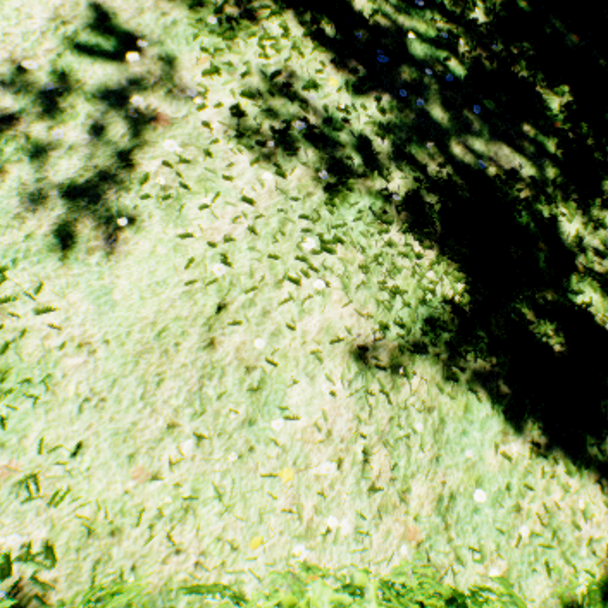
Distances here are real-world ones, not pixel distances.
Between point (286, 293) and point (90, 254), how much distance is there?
4.09 ft

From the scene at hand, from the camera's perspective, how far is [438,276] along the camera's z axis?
162 inches

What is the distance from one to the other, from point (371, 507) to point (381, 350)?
958mm

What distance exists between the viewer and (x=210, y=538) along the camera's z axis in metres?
3.41

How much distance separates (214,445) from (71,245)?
1522mm

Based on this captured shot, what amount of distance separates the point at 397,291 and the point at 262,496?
60.8 inches

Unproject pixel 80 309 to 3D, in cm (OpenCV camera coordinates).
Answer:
(-130, -1, 364)

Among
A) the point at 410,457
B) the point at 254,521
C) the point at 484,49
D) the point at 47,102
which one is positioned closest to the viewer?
the point at 254,521

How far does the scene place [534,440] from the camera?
3904 millimetres

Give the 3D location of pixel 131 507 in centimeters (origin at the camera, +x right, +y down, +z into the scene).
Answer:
(-87, 104, 337)

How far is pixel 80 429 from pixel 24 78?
2.42 meters

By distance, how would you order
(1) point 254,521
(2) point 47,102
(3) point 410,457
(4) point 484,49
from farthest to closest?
(4) point 484,49
(2) point 47,102
(3) point 410,457
(1) point 254,521

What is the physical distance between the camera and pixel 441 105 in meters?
4.67

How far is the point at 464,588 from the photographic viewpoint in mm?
3553

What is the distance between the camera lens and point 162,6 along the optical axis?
14.5 ft

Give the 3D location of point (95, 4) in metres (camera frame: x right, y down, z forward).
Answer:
(-1.60, -2.35, 4.29)

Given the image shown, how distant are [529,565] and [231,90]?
394cm

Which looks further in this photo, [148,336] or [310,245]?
[310,245]

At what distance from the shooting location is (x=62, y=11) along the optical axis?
4.22 metres

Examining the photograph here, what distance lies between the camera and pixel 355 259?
3995mm

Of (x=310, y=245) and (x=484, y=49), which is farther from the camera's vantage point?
(x=484, y=49)

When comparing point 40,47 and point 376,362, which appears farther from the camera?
point 40,47

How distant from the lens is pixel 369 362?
386 cm
